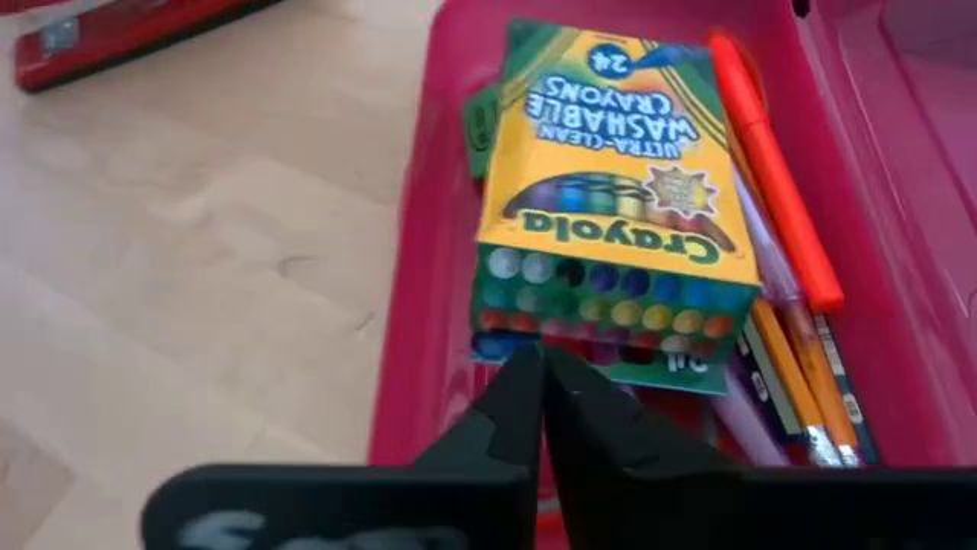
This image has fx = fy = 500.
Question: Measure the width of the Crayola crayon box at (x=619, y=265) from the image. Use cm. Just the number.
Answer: 6.8

